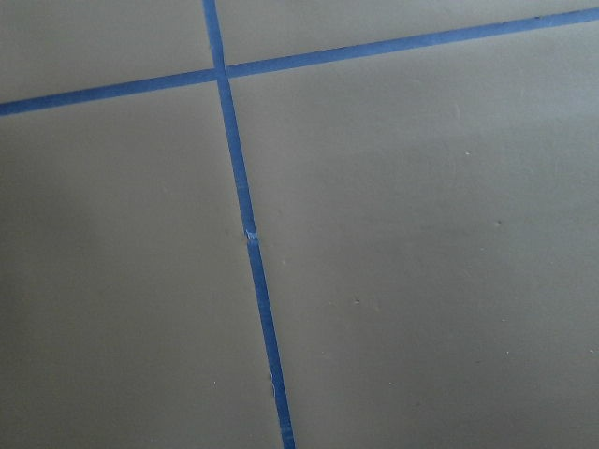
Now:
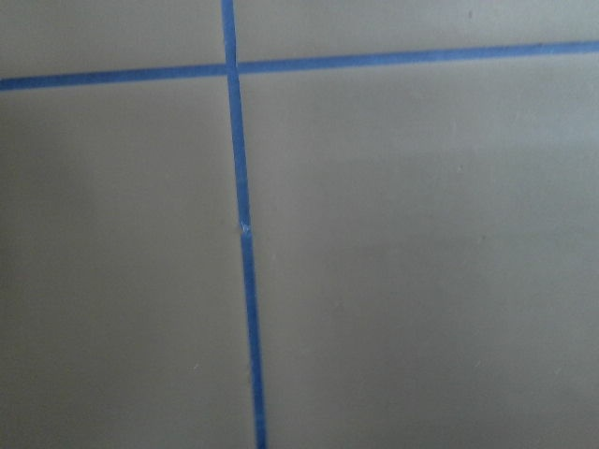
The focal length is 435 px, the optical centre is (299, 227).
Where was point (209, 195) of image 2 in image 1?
[210, 206]
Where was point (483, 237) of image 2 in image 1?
[497, 221]
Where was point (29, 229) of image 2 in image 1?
[28, 259]
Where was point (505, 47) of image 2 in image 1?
[502, 22]
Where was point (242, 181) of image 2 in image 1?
[243, 187]
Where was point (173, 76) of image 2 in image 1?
[161, 86]
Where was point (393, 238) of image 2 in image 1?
[405, 231]
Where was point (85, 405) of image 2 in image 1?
[104, 434]
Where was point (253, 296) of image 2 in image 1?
[266, 305]
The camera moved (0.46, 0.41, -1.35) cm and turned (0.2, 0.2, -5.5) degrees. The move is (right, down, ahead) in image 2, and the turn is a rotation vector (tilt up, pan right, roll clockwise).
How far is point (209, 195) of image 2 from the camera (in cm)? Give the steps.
Match in image 1: (210, 206)
Lens distortion: small
Corrected for the turn = (210, 206) rotated by (-0.2, -0.2, 5.5) degrees = (211, 199)
Parallax in y = 199 - 195 = 4 px, too small to triangulate
Depth ≈ 36.9 cm
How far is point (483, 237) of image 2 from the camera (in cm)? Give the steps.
Match in image 1: (497, 221)
Lens distortion: small
Corrected for the turn = (497, 221) rotated by (-0.2, -0.2, 5.5) degrees = (495, 241)
Parallax in x = 495 - 483 = 12 px
Pixels from centre = 495 - 299 = 196 px
Depth = (focal length · move right - pixels from centre · move ahead) / parallax = (435 · 0.46 - 196 · (-1.35)) / 12 = (200.1 - (-264.6)) / 12 = 464.7 / 12 = 38.7 cm
